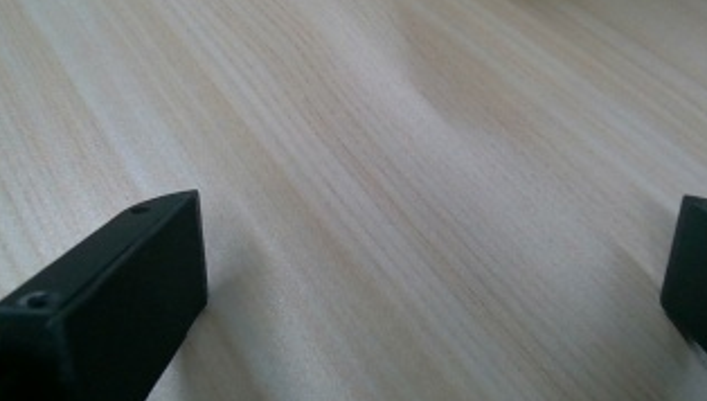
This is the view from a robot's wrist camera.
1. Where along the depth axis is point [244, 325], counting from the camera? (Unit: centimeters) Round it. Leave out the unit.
10
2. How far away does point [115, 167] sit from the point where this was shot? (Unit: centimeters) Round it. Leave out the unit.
12
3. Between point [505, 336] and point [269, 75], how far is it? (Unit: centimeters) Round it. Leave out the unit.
8
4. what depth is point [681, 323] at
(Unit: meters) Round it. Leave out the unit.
0.09
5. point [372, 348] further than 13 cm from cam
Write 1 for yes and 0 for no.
0
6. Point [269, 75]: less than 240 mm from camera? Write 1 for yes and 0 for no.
1
